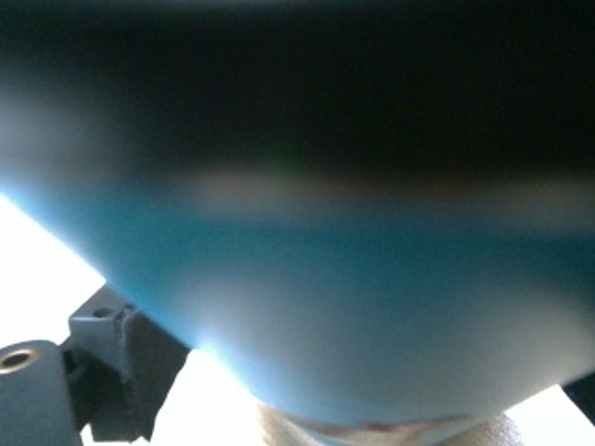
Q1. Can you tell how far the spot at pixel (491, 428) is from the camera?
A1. 11.4 centimetres

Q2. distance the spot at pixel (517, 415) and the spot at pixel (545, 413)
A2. 1.2 centimetres

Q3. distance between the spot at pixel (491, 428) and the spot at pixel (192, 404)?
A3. 9.0 centimetres

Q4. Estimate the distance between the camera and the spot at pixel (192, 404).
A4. 12.8 centimetres

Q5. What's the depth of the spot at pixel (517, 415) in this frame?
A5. 11.0 centimetres

